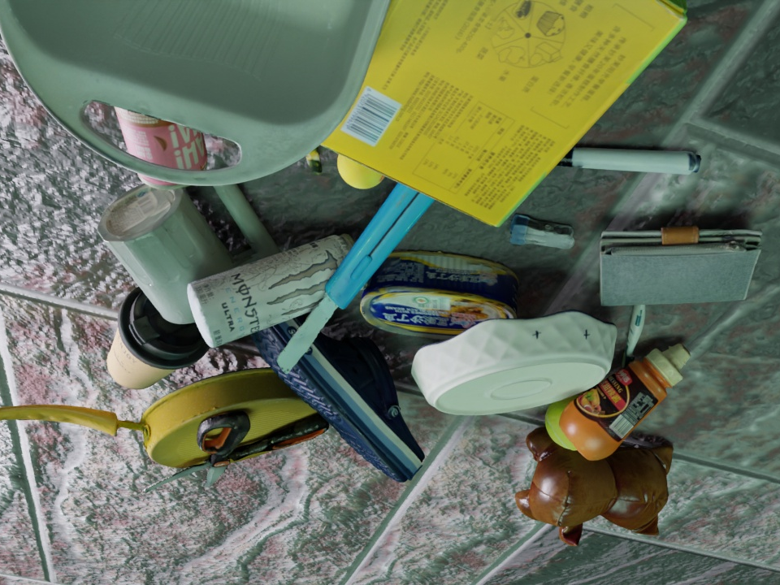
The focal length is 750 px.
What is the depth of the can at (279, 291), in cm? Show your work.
Opposite edges: (187, 300), (352, 244)
Real span ≈ 15.1 cm
Span in pixels = √((352 − 187)² + (300 − 244)²) = 174 px
Distance from the camera = focal length × real span / span in pixels = 750 × 15.1 / 174 = 65.1 cm
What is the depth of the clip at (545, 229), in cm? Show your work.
Opposite edges: (509, 229), (573, 235)
Real span ≈ 5.6 cm
Span in pixels = √((573 − 509)² + (235 − 229)²) = 64 px
Distance from the camera = focal length × real span / span in pixels = 750 × 5.6 / 64 = 65.6 cm
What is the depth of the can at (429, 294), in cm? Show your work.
Opposite edges: (362, 291), (516, 302)
Real span ≈ 14.5 cm
Span in pixels = √((516 − 362)² + (302 − 291)²) = 154 px
Distance from the camera = focal length × real span / span in pixels = 750 × 14.5 / 154 = 70.6 cm
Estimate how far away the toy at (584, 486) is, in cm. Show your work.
Opposite edges: (515, 494), (668, 494)
Real span ≈ 18.5 cm
Span in pixels = 668 − 515 = 153 px
Distance from the camera = focal length × real span / span in pixels = 750 × 18.5 / 153 = 90.7 cm
